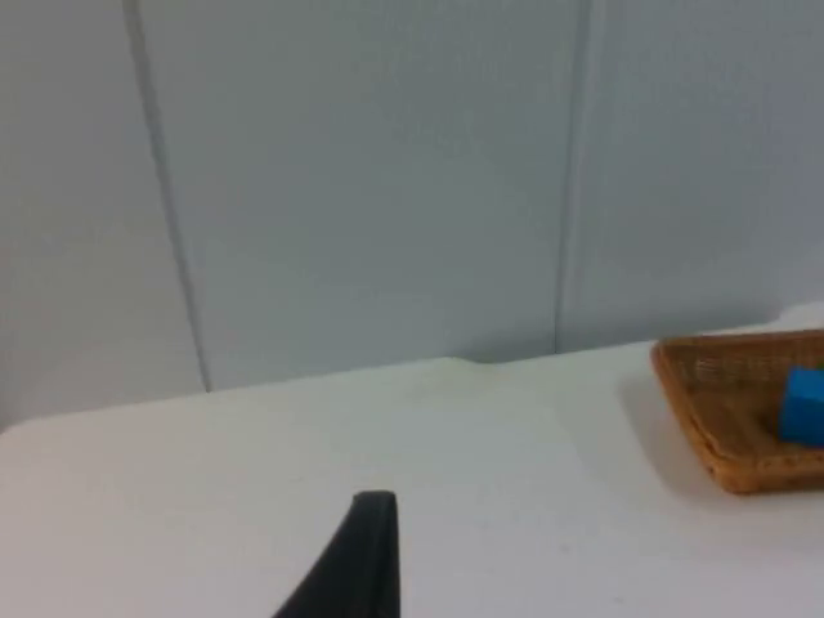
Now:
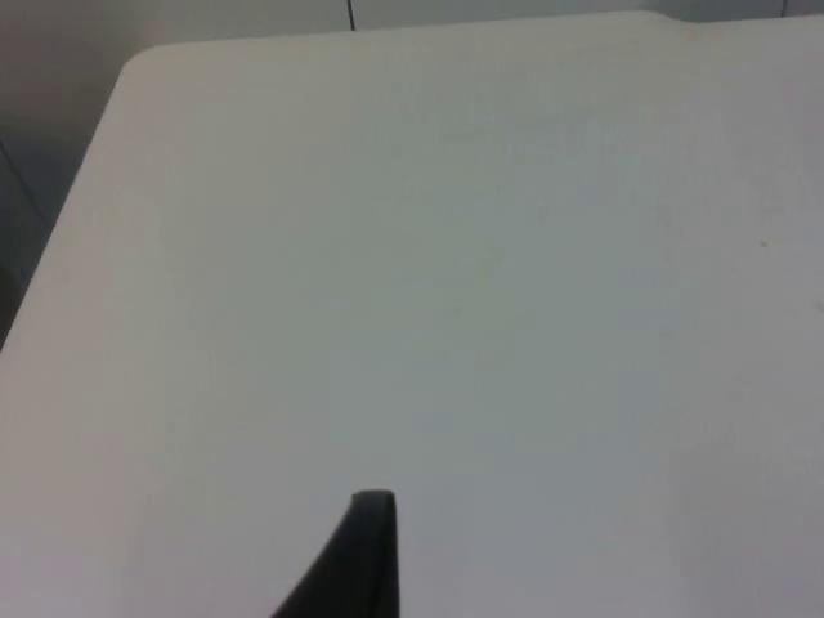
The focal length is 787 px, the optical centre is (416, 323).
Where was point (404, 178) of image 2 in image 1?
[258, 524]
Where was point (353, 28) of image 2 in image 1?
[208, 390]
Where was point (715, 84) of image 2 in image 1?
[508, 409]
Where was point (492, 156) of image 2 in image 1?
[334, 493]
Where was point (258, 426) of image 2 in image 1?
out of view
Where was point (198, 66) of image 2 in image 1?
[61, 440]
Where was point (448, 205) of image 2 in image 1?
[299, 545]
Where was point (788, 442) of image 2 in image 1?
out of view
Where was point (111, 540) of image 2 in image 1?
out of view
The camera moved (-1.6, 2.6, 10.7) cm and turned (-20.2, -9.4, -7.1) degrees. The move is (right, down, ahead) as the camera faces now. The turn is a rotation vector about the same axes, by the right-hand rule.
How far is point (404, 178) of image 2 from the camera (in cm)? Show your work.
Match in image 1: (258, 524)
Lens distortion: small
Corrected for the turn = (258, 524) rotated by (20.2, 9.4, 7.1) degrees = (387, 229)
Shift in y = 229 - 178 = 51 px
Pixels from centre = 229 - 323 = -94 px
Depth = (focal length * move down - pixels from centre * move ahead) / shift = (787 * 2.6 - (-94) * 10.7) / 51 = (2046.2 - (-1005.8)) / 51 = 3052 / 51 = 59.8 cm
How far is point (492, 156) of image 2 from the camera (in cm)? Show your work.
Match in image 1: (334, 493)
Lens distortion: small
Corrected for the turn = (334, 493) rotated by (20.2, 9.4, 7.1) degrees = (462, 209)
Shift in y = 209 - 156 = 53 px
Pixels from centre = 209 - 323 = -114 px
Depth = (focal length * move down - pixels from centre * move ahead) / shift = (787 * 2.6 - (-114) * 10.7) / 53 = (2046.2 - (-1219.8)) / 53 = 3266 / 53 = 61.6 cm
